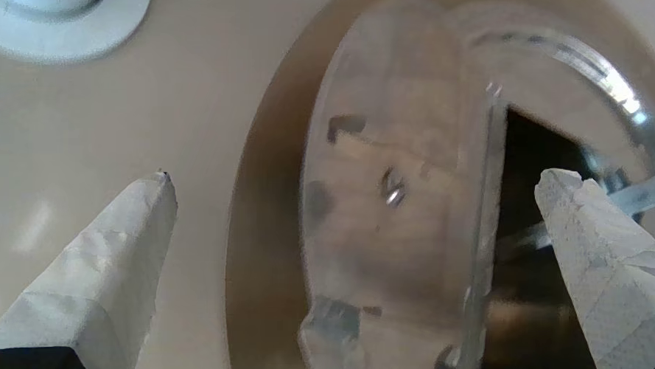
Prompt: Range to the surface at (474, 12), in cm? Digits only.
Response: 22.6

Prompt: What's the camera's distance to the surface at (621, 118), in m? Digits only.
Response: 0.269

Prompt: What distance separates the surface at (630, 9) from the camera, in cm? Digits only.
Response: 29.0

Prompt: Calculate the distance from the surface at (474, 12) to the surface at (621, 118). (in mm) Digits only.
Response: 113

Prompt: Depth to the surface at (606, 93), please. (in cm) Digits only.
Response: 26.6

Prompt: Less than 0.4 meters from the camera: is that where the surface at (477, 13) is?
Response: Yes.

